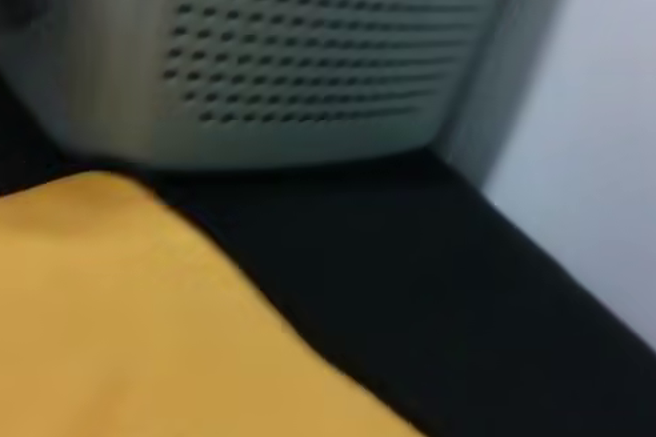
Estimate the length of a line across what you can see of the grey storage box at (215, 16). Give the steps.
Real span: about 22.5 cm
Opposite edges: (46, 16), (495, 16)
Span in the image = 495 - 46 = 449 px
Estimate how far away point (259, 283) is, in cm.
34.6
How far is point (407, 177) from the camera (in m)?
0.47
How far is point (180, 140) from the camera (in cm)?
37.0
